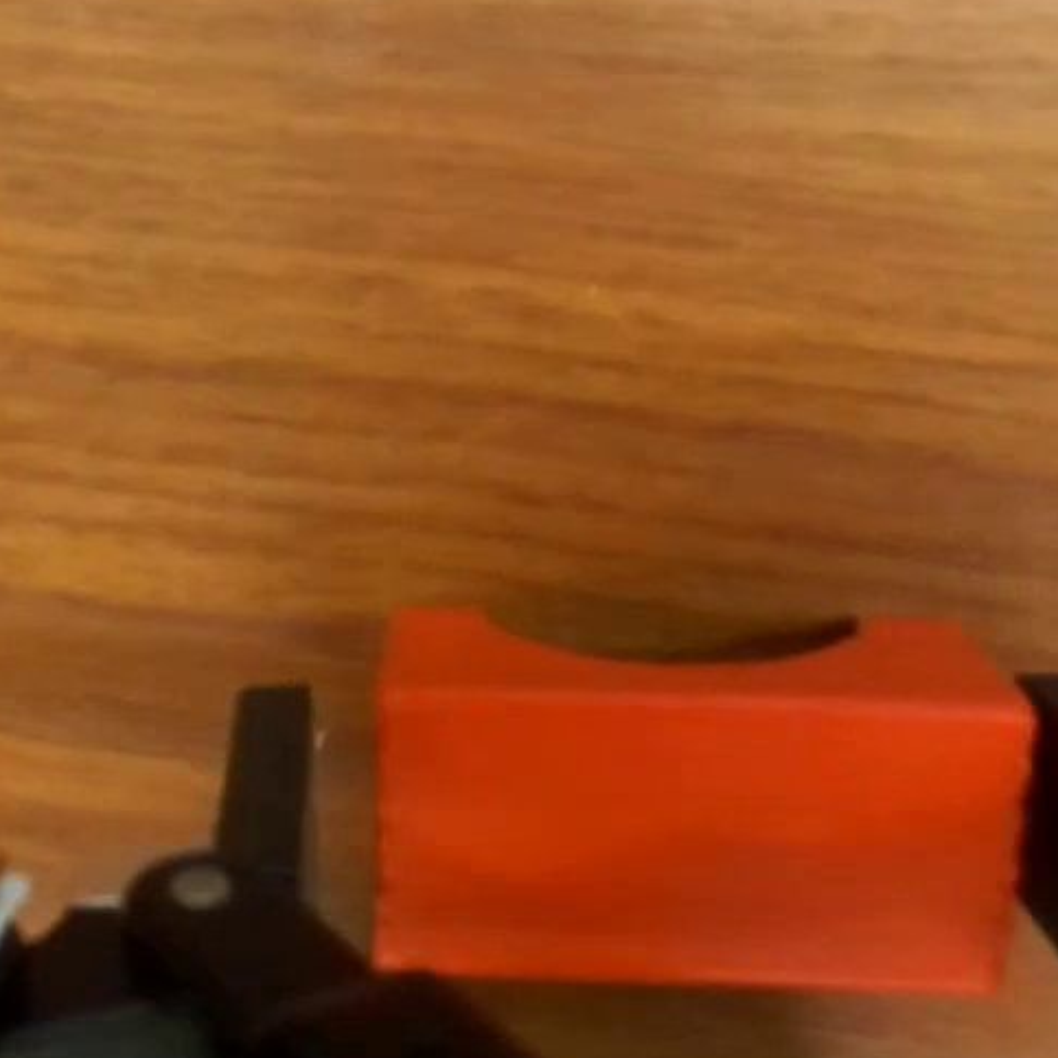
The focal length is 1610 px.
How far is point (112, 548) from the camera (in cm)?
17.8
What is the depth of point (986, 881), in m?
0.150
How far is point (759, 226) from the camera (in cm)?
16.3
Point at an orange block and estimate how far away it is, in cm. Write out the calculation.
Position in the image: (697, 844)
Edges: (375, 796), (1026, 809)
Apparent size = sqrt((1026 - 375)**2 + (809 - 796)**2) = 651 px
Actual size ~ 6.0 cm
Distance = focal length * actual size / apparent size = 1610 * 6.0 / 651 = 14.8 cm
